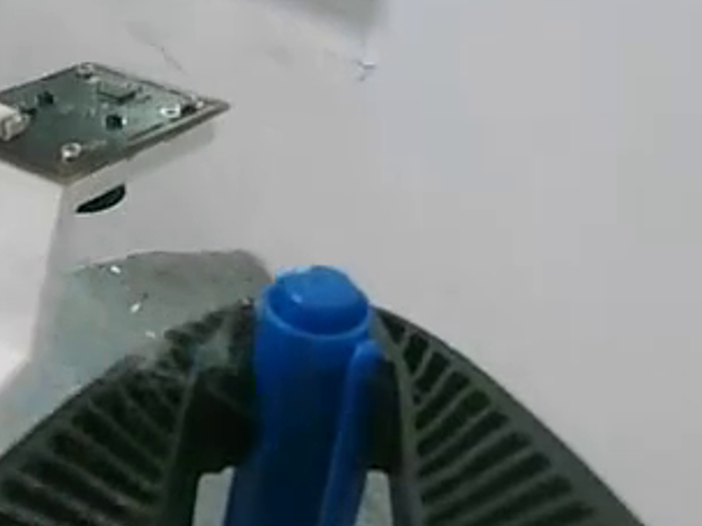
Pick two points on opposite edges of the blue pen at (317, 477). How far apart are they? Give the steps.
Physical span ≈ 1.4 cm
Edge pixels: (242, 465), (362, 485)
Span in pixels = √((362 - 242)² + (485 - 465)²) = 122 px
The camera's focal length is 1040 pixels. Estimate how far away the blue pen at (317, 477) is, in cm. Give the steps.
Distance from the camera = focal length × physical span / span in pixels = 1040 × 1.4 / 122 = 11.9 cm
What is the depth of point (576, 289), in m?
0.593
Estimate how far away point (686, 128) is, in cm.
53.6
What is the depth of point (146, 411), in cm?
10.4
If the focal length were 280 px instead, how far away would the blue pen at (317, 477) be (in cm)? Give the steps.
Distance from the camera = focal length × physical span / span in pixels = 280 × 1.4 / 122 = 3.2 cm
